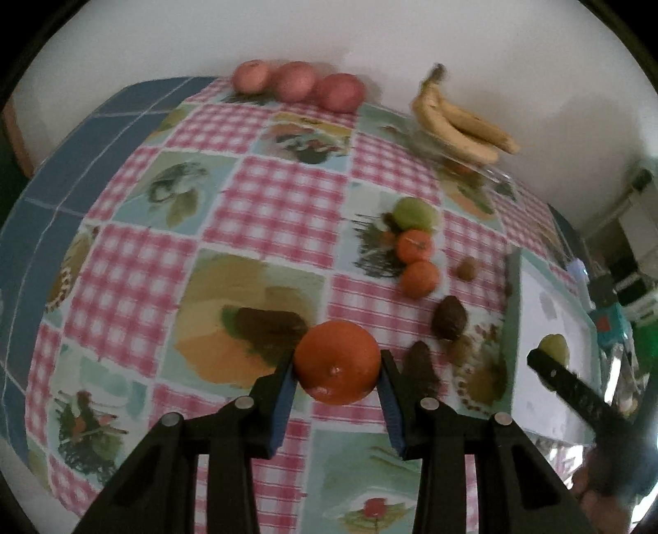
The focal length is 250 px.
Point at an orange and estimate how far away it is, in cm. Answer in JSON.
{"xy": [337, 360], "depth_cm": 9.8}
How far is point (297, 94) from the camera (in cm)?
30.8
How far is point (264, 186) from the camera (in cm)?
24.1
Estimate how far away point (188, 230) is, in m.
0.202
